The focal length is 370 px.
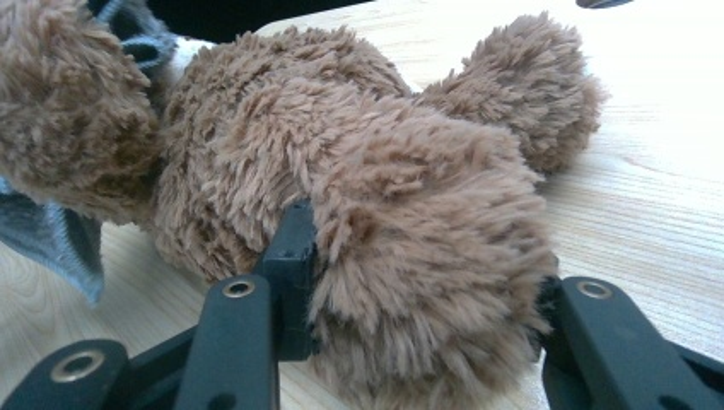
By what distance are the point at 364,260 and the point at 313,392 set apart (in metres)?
0.109

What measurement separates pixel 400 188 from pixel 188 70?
138 millimetres

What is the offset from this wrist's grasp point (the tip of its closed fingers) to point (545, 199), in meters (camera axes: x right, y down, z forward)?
(0.079, -0.009, 0.064)

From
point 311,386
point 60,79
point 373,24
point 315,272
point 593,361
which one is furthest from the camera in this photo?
point 373,24

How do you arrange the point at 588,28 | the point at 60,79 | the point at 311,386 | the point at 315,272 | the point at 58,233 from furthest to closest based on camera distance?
the point at 588,28 → the point at 58,233 → the point at 311,386 → the point at 60,79 → the point at 315,272

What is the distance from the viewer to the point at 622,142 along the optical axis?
18.0 centimetres

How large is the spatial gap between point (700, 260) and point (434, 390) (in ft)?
0.407

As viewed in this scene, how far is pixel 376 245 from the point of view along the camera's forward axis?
0.248 feet

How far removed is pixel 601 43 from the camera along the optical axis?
240 millimetres

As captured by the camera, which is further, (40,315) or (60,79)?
(40,315)

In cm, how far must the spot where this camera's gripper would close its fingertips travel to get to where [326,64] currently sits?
6.9

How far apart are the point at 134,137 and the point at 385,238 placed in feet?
0.436

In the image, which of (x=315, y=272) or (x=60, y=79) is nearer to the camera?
(x=315, y=272)

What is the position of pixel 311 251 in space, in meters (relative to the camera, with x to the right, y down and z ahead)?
(-0.010, 0.010, 0.076)

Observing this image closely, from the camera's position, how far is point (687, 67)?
19.6 centimetres

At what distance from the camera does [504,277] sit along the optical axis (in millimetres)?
70

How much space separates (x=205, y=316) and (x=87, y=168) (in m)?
0.125

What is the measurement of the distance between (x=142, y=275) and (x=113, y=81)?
17.2cm

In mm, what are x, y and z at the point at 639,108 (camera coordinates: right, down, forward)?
(144, -50, 190)

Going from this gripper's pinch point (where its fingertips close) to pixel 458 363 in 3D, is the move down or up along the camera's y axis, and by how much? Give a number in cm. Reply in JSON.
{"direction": "down", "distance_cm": 2.3}

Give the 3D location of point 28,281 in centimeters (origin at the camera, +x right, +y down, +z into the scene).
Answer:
(-30.7, 7.1, 34.0)

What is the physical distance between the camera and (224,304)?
0.211 ft

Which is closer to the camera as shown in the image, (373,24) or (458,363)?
(458,363)

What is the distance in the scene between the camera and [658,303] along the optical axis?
5.05 inches

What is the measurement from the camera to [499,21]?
317mm

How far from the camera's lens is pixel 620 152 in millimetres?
176

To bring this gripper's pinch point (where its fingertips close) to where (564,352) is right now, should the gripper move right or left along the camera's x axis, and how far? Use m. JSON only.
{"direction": "right", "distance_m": 0.029}
